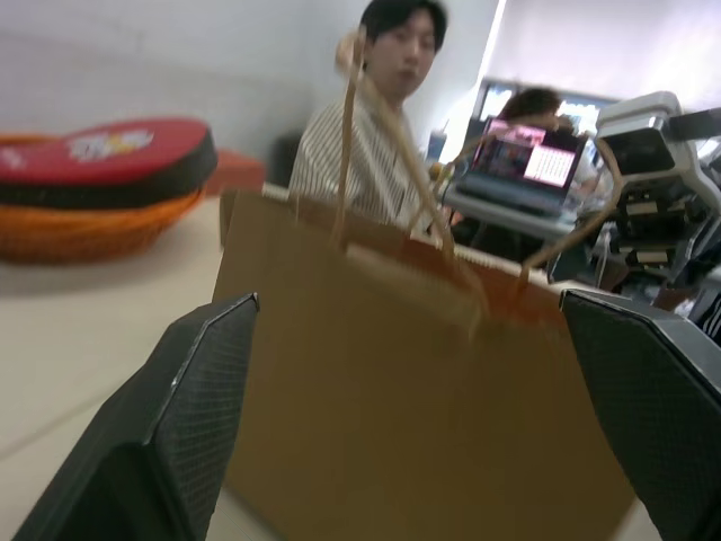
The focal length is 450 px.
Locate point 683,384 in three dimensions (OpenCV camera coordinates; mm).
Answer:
(47, 16, 64)

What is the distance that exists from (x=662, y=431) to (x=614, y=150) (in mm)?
250

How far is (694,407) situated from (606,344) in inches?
0.85

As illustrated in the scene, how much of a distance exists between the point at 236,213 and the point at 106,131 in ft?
1.446

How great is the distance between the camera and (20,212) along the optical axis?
0.397 m

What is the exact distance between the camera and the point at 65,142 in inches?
19.71

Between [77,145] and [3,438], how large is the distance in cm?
35.7

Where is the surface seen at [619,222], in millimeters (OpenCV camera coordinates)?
(179, -36, 307)

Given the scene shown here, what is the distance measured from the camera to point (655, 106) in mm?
246

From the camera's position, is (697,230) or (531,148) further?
(531,148)

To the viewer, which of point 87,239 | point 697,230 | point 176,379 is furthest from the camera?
point 87,239

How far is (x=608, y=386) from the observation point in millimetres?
83

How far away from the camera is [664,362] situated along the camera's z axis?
2.65 inches

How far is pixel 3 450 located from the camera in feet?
0.786

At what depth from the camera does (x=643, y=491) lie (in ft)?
0.245

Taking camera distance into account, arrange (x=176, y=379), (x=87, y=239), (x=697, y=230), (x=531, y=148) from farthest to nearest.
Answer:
(x=531, y=148) > (x=87, y=239) > (x=697, y=230) > (x=176, y=379)

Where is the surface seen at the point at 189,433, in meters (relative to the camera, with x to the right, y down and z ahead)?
(-0.024, 0.023, 0.063)

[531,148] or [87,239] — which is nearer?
[87,239]

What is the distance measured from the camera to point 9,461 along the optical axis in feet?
0.765

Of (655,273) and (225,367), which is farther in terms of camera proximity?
(655,273)

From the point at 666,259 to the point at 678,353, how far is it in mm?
278

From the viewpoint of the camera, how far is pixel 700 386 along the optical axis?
0.062m

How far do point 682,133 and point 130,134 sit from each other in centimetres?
54.1
